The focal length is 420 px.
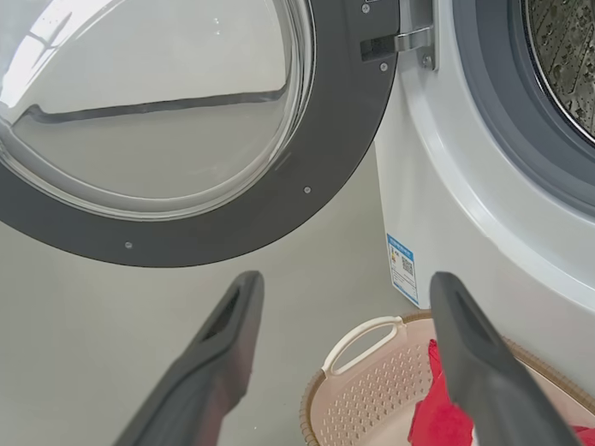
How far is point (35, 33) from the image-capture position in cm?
32.9

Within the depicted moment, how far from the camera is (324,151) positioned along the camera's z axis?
44.6 cm

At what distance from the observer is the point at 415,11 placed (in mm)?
391

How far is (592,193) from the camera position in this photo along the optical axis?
1.025 feet

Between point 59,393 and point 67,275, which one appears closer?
point 59,393

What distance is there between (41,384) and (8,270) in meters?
0.431

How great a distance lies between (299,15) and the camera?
36.2cm

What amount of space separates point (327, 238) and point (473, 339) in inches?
31.55

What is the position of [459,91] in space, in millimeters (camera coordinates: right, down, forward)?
(161, -130, 400)

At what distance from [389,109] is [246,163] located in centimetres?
18.6

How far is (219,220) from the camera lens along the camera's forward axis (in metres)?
0.471

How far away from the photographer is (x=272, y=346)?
0.669 metres

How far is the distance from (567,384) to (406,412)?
8.12 inches

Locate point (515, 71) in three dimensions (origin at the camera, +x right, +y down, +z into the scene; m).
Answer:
(0.212, -0.147, 0.386)

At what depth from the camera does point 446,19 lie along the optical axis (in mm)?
378

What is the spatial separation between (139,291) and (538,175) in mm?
746

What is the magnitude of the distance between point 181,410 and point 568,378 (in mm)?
434

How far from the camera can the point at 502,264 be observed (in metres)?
0.414

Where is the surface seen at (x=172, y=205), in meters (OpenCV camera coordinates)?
(-0.126, -0.018, 0.443)

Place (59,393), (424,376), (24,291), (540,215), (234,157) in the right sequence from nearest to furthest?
(540,215) < (234,157) < (424,376) < (59,393) < (24,291)

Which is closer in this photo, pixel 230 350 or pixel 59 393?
pixel 230 350

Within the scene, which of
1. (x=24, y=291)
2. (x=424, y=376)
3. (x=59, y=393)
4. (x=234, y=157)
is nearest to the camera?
(x=234, y=157)

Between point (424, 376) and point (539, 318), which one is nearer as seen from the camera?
point (539, 318)
